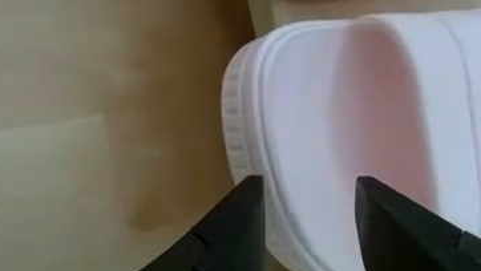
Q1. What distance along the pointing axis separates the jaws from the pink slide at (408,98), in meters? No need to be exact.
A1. The axial distance from the jaws to the pink slide at (408,98) is 0.04 meters.

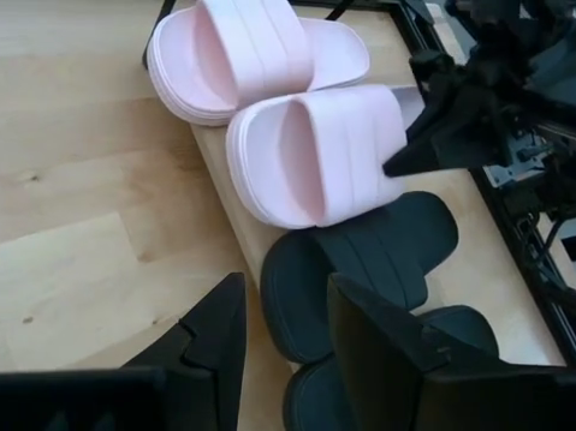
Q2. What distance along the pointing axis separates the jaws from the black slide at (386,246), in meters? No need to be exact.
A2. The axial distance from the jaws to the black slide at (386,246) is 0.18 meters.

